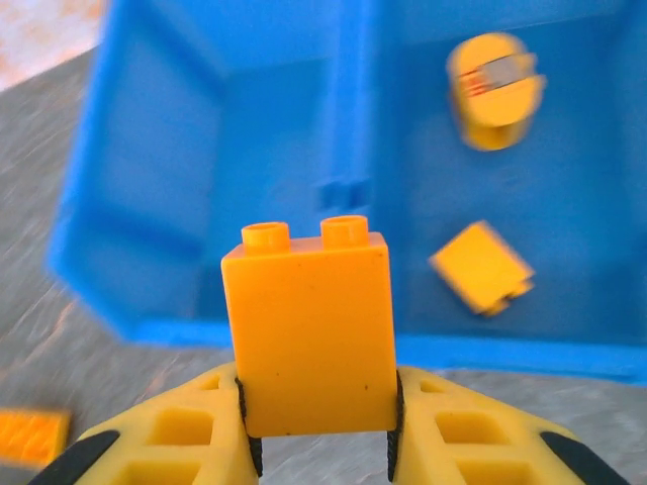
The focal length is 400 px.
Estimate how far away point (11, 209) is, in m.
0.38
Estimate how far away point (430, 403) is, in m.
0.07
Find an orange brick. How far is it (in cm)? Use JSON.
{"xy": [308, 300], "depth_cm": 7.6}
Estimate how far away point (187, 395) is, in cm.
7.6
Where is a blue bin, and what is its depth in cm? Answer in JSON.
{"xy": [237, 113], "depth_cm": 32.2}
